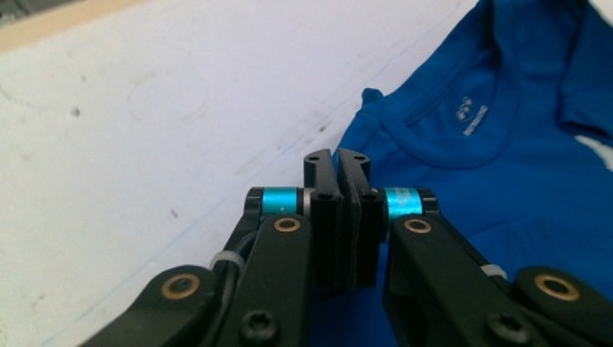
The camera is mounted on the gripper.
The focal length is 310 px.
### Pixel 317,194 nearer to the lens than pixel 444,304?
No

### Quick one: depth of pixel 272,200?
9 centimetres

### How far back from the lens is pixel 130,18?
25 centimetres

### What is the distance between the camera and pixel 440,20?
27 centimetres

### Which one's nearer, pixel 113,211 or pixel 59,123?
Pixel 113,211

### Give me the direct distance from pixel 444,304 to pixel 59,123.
22 centimetres

